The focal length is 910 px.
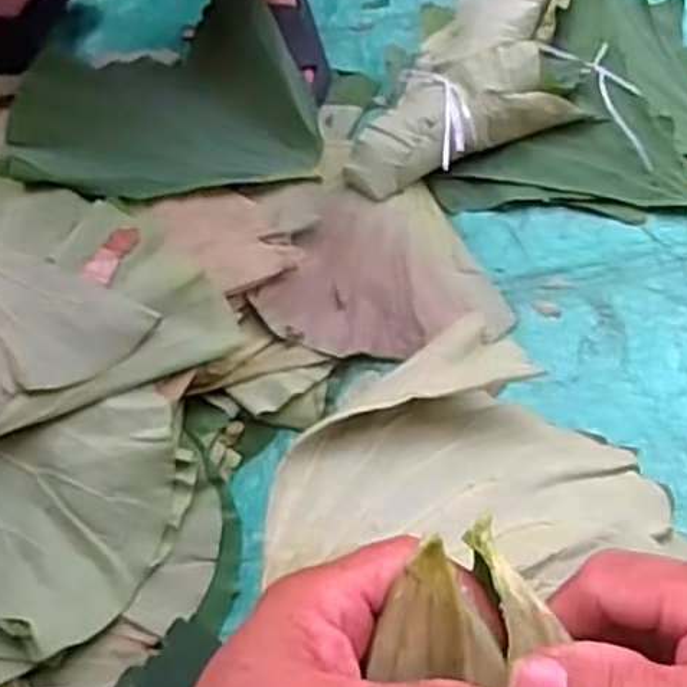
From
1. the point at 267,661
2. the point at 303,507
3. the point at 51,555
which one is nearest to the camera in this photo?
the point at 267,661

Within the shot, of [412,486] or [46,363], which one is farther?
[46,363]

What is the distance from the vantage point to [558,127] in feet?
3.468

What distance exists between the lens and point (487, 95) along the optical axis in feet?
3.410

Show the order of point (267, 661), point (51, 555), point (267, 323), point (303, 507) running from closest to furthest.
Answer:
point (267, 661) → point (303, 507) → point (51, 555) → point (267, 323)

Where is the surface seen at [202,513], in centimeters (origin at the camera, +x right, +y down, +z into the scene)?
(-13.9, 17.1, 92.8)

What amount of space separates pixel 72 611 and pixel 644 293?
660 millimetres

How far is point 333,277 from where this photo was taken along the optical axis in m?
1.005

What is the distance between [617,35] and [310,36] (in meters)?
0.403

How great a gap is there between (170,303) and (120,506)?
205mm

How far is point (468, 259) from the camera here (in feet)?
3.365

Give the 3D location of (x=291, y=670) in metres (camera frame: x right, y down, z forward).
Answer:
(-0.016, 0.103, 0.286)

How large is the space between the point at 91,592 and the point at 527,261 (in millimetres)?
569

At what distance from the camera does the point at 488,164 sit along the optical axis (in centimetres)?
106.4

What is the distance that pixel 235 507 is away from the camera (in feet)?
3.067

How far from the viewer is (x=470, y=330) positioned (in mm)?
757

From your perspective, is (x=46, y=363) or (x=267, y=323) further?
(x=267, y=323)

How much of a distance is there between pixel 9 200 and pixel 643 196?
0.682m

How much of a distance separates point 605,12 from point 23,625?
0.938 metres

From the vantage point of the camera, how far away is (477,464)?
27.03 inches

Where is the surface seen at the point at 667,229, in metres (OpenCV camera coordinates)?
(0.371, -0.130, 1.011)

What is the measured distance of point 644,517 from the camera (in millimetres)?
621

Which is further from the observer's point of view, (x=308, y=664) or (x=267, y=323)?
(x=267, y=323)
